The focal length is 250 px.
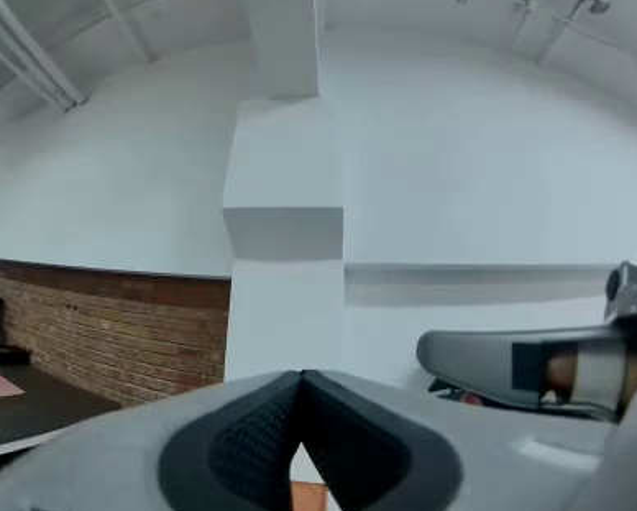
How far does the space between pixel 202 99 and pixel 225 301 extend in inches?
45.54

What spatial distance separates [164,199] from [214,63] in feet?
3.412

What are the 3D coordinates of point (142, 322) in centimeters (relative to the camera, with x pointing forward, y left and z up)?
(103.0, 86.4, -33.6)

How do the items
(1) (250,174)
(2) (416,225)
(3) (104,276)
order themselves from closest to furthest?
(1) (250,174), (2) (416,225), (3) (104,276)

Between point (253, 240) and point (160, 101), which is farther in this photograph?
point (160, 101)

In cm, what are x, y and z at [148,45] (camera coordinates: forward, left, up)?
(127.5, 125.1, 160.0)

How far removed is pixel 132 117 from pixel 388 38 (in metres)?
1.710

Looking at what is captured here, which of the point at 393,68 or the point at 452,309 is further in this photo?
the point at 393,68

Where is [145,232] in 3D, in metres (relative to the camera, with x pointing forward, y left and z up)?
(0.996, 0.803, 0.108)

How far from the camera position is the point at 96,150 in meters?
1.165

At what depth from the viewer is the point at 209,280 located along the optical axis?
1.073m

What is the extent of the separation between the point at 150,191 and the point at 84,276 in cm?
69.2

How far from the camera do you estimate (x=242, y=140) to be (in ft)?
2.799

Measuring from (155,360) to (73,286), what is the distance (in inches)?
30.02

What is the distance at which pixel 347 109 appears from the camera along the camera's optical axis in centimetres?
108.2

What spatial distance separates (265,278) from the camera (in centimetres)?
87.3

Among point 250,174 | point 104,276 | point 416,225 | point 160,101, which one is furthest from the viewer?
point 160,101

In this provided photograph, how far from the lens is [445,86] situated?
1.121m

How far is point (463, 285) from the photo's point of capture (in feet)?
3.280

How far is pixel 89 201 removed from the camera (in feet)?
3.488

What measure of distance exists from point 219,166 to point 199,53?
3.703ft

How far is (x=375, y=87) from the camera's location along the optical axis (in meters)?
1.119

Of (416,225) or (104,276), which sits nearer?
(416,225)
